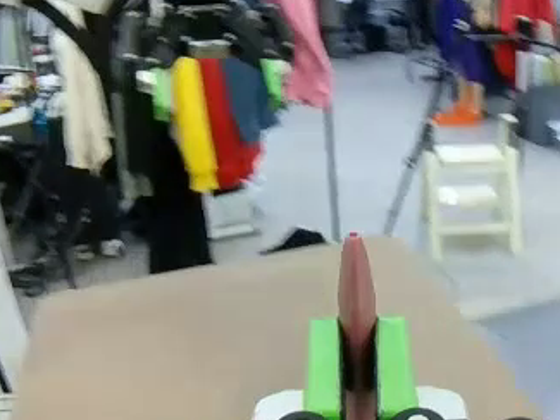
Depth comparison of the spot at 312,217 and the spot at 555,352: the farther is the spot at 312,217.
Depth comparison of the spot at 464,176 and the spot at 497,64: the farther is the spot at 497,64.
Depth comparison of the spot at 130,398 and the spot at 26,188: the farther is the spot at 26,188.
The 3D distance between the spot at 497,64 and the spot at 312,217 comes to 6.4 feet.
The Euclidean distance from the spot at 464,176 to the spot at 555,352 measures 4.3 feet.
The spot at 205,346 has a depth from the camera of 2.7 feet.
